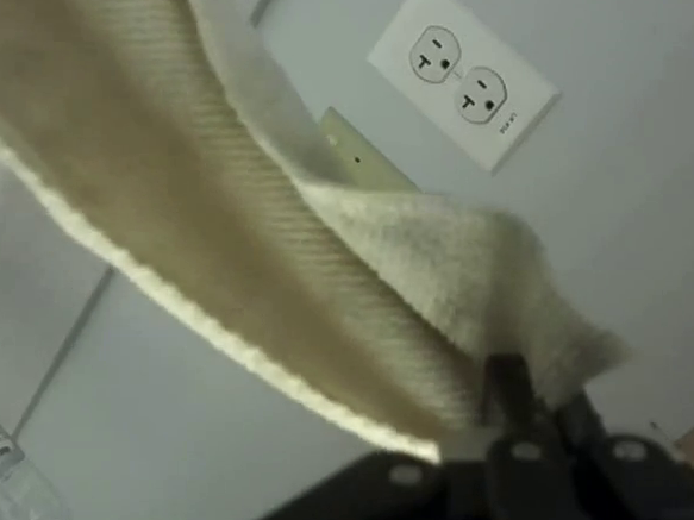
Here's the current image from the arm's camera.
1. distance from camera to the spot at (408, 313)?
167 mm.
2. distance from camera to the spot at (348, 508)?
111 mm.
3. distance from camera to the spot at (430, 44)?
559 mm.
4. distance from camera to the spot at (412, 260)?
161 mm.
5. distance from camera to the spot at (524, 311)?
159 mm.
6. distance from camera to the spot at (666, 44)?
496 mm.
